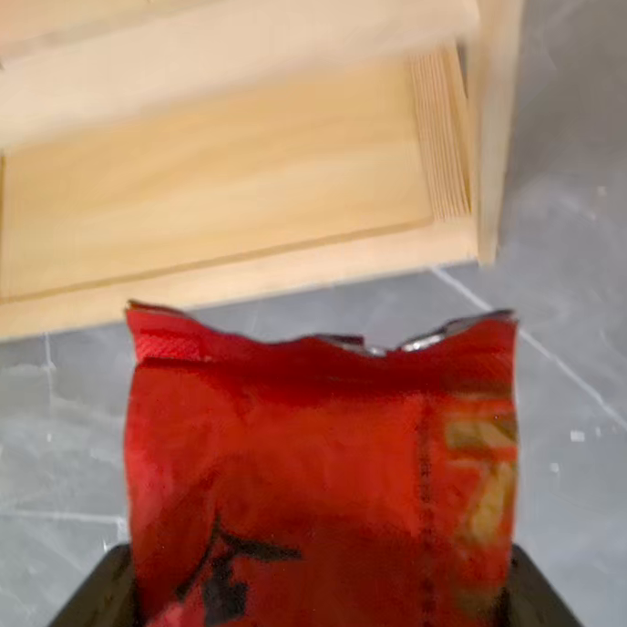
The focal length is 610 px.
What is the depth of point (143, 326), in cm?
8.6
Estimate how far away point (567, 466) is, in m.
0.290
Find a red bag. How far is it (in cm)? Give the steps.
Pixel: (289, 539)
Edges: (133, 537), (510, 537)
Span in pixels = 510 - 133 = 377 px
Real span ~ 4.8 cm
Depth = focal length * real span / span in pixels = 610 * 4.8 / 377 = 7.8 cm
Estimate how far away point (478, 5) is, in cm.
12.2
